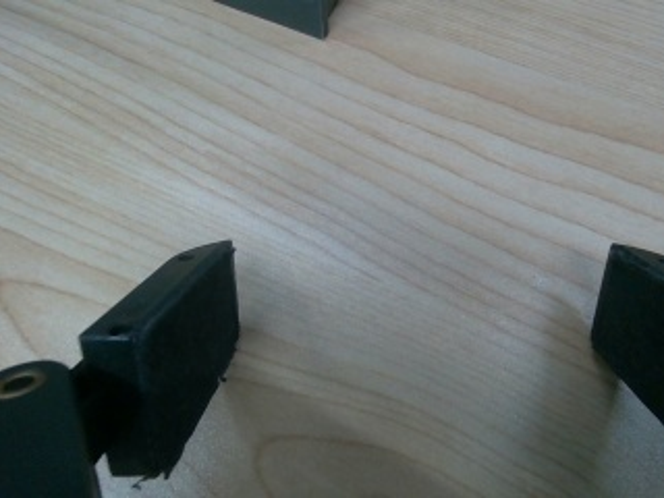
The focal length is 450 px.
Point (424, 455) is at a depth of 9.0 centimetres.
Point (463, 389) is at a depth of 9.5 centimetres.
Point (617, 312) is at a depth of 7.8 centimetres.
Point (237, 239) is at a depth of 11.7 centimetres.
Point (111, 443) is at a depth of 6.5 centimetres.
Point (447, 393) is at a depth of 9.5 centimetres.
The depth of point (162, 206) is 12.4 centimetres.
